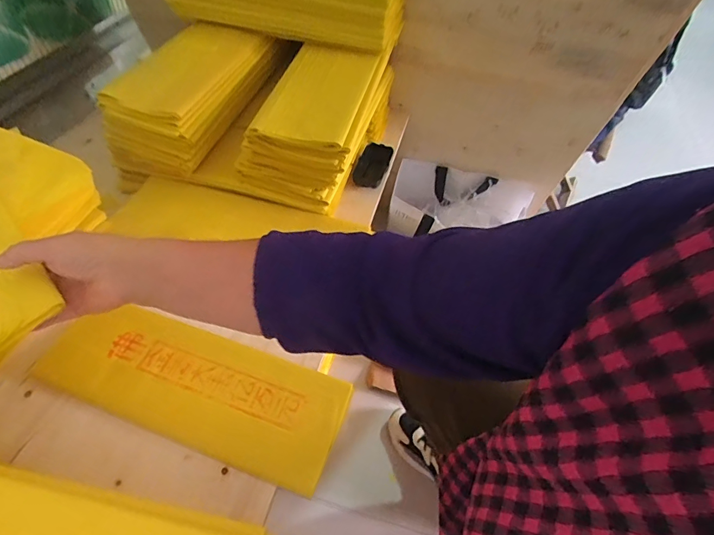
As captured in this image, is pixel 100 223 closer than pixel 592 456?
No

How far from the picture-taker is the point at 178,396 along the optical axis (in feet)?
1.531

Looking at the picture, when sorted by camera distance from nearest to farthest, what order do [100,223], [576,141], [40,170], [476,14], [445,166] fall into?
[40,170] → [100,223] → [476,14] → [576,141] → [445,166]

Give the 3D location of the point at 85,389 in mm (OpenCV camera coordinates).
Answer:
(-314, 141, 463)

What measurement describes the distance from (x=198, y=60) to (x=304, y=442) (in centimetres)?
59.7

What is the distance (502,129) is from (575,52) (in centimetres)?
21.6

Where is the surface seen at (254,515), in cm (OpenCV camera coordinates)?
(-10.6, 25.1, 41.7)

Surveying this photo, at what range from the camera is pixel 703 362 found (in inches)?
6.63

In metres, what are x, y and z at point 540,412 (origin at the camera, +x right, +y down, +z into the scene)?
(0.100, 0.080, 0.237)

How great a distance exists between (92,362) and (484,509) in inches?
17.86

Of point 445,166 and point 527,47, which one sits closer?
point 527,47

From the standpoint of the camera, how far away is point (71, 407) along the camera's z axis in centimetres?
45.5

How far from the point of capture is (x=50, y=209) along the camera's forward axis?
45.8 cm

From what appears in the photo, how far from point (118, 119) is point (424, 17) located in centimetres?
55.3

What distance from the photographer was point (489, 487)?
0.291m

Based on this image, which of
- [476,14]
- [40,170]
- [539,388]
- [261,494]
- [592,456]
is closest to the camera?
[592,456]

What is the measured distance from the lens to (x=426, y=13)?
2.466 feet

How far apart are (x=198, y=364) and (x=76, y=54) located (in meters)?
0.830

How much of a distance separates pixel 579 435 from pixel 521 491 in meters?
0.069

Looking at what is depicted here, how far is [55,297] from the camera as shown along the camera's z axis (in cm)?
34.5

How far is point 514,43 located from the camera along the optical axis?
30.48 inches

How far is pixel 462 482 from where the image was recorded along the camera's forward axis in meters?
0.466

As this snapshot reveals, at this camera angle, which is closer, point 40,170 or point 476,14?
point 40,170
